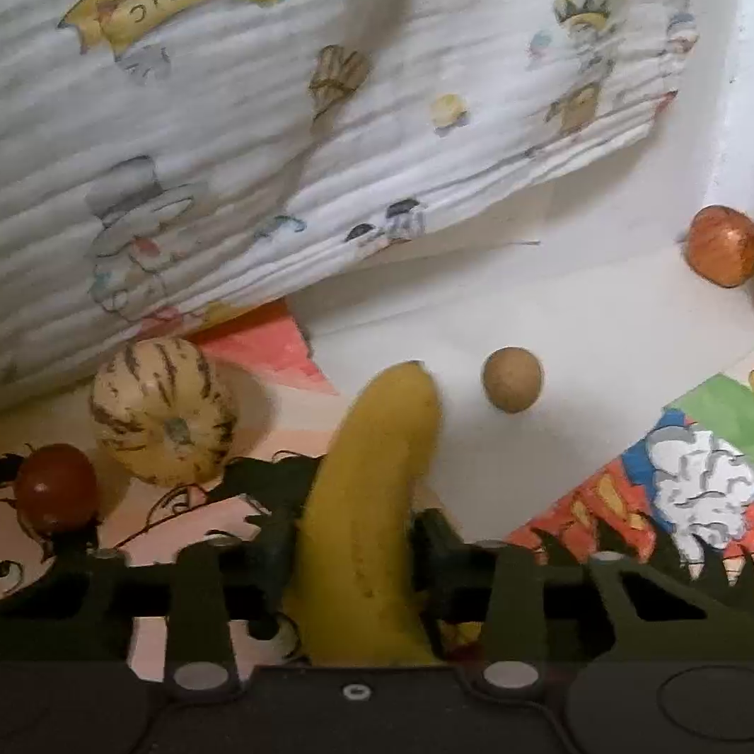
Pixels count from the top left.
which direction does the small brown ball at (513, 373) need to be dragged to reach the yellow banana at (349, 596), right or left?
left
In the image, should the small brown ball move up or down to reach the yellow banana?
down
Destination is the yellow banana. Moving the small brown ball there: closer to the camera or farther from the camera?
closer
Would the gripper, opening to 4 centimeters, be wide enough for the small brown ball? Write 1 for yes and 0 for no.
1
